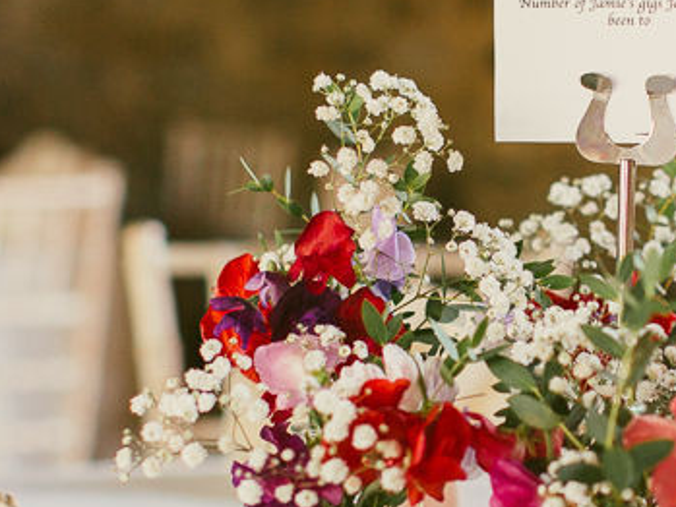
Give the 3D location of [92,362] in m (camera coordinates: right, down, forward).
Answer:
(-0.46, 0.21, 3.68)

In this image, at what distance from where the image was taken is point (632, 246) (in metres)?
1.14

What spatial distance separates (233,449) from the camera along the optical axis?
102cm

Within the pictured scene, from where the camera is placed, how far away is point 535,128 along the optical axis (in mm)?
1121

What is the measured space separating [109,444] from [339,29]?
113cm

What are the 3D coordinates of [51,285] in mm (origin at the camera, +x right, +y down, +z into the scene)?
(-536, 60, 3663)

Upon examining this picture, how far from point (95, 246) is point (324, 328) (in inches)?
106

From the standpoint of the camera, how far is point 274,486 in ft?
3.25

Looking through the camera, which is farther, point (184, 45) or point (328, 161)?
point (184, 45)

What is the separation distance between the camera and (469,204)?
4244mm

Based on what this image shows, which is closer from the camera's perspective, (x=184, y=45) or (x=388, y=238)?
(x=388, y=238)

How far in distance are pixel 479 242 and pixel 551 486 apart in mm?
179

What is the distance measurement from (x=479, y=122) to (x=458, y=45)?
0.62 feet

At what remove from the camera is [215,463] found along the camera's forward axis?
208 centimetres

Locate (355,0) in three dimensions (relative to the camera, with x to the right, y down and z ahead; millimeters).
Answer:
(42, -602, 4603)

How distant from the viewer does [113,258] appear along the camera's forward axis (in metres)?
3.89

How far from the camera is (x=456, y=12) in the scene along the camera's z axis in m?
4.25

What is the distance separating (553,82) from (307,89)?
146 inches

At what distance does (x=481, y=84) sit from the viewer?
13.6 ft

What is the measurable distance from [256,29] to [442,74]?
91 cm
